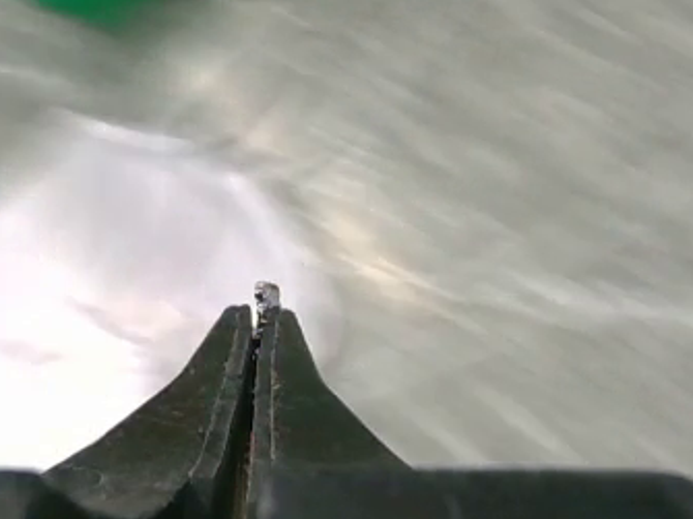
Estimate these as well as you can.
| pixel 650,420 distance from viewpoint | 0.355 meters |
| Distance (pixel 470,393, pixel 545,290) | 0.057 meters |
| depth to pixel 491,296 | 0.379 meters |
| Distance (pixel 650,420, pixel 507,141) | 0.140 meters |
